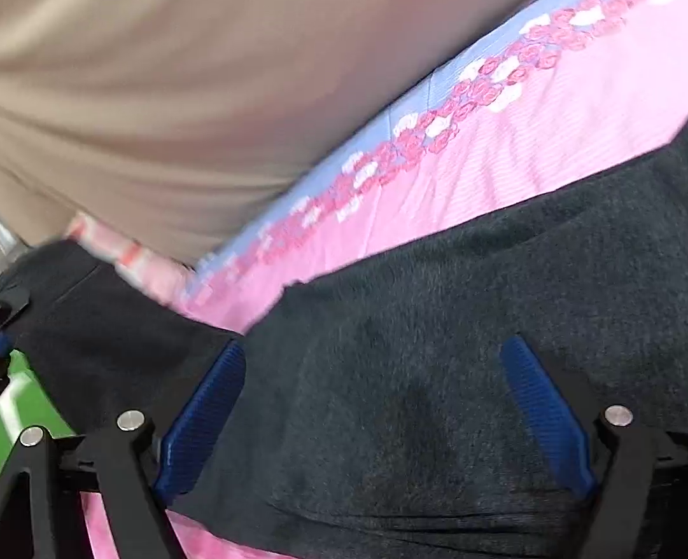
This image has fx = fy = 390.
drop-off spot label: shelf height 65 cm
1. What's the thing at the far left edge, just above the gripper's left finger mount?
A bright green and white object, partly cut off.
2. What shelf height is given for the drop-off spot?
The drop-off shelf height is 65 cm.
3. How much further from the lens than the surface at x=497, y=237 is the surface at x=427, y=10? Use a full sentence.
The additional distance from the camera to the surface at x=427, y=10, beyond the surface at x=497, y=237, is 0.175m.
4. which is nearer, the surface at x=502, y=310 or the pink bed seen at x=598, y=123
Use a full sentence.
Of the surface at x=502, y=310 and the pink bed seen at x=598, y=123, the shallower in depth is the surface at x=502, y=310.
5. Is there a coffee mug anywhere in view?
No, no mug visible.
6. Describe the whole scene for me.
A gripper with blue pads is positioned over a dark grey garment spread on pink fabric. Behind it there's a blue strip with pink and white floral embroidery, and a large beige cloth surface fills the upper left. Part of a green and white object shows at the left edge.
